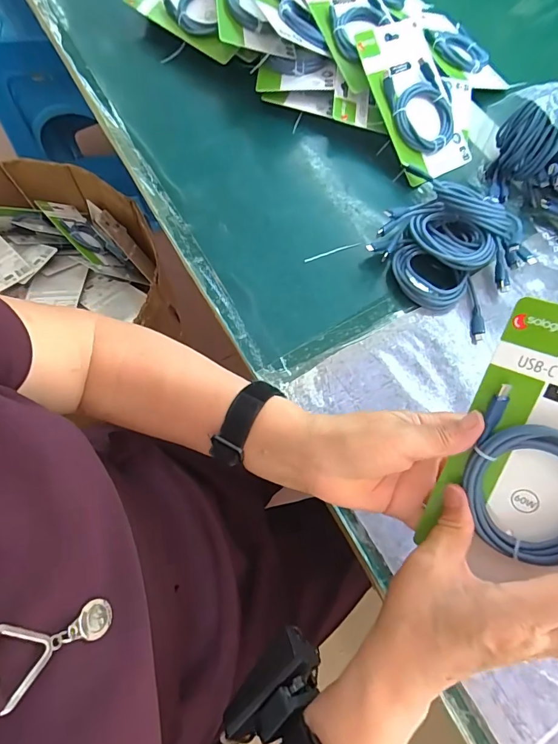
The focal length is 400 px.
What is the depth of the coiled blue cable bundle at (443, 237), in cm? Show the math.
Edges: (400, 291), (506, 207)
Actual size ≈ 14.2 cm
Size in the image = √((506 - 400)² + (291 - 207)²) = 135 px
Distance from the camera = focal length · actual size / size in the image = 400 · 14.2 / 135 = 42.1 cm
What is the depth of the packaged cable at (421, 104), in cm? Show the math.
Edges: (393, 21), (453, 170)
Actual size ≈ 19.1 cm
Size in the image = √((453 - 393)² + (170 - 21)²) = 161 px
Distance from the camera = focal length · actual size / size in the image = 400 · 19.1 / 161 = 47.5 cm
